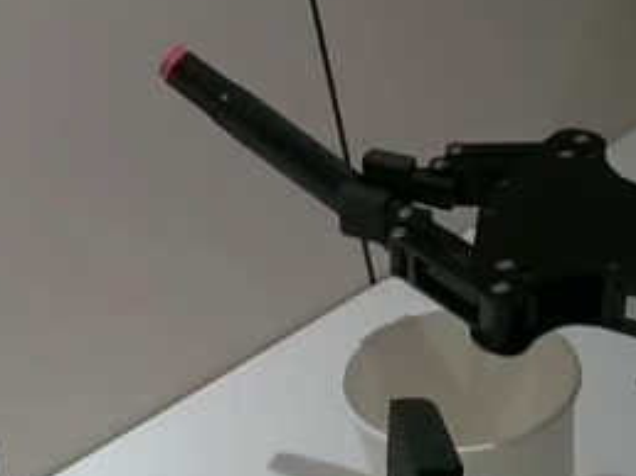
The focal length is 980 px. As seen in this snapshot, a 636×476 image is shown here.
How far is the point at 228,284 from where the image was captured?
1.932ft

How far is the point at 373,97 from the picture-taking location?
617 millimetres

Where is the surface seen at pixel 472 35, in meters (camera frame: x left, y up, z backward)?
(-0.100, 0.134, -0.654)

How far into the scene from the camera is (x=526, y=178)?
0.322m

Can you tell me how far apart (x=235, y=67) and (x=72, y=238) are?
13.4 centimetres

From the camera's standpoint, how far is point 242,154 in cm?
56.8

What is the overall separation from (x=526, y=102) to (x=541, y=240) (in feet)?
1.368

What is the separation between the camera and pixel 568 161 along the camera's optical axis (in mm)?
326

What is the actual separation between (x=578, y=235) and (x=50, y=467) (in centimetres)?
35.3

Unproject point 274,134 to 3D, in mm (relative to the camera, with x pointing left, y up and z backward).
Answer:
(16, 37, -344)

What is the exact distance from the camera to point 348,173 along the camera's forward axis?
1.117 ft

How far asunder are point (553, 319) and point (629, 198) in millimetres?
44

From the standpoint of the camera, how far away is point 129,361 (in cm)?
56.1

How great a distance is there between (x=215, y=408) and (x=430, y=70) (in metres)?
0.254

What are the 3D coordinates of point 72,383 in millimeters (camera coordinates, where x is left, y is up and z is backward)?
(137, -81, -541)

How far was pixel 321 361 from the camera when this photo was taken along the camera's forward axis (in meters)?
0.587

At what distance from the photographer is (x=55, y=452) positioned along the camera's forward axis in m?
0.544

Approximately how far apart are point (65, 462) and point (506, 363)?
0.877 feet
